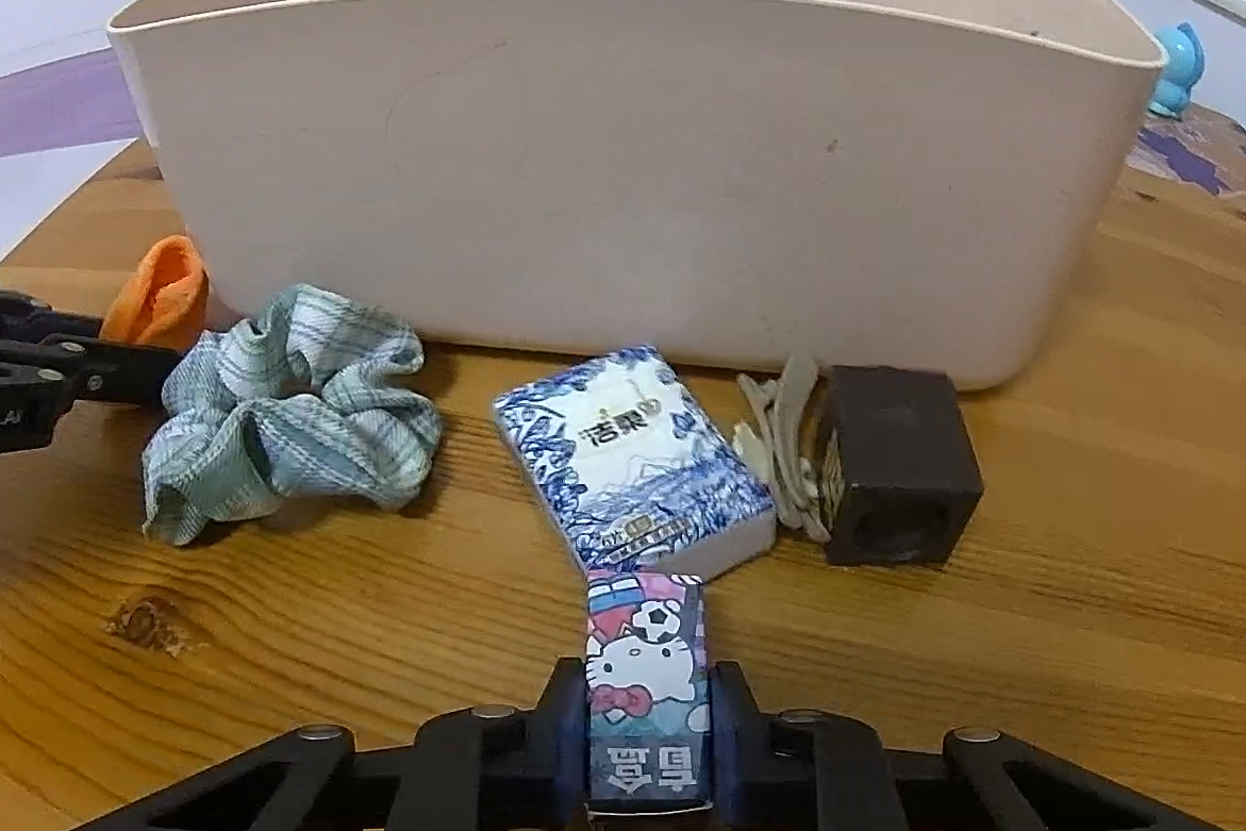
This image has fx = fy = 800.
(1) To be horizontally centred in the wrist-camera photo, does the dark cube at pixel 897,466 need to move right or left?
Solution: Left.
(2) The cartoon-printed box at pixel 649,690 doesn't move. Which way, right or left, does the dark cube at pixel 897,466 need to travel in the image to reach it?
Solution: Left.
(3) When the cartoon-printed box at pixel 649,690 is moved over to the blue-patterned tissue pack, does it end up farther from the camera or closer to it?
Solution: Farther.
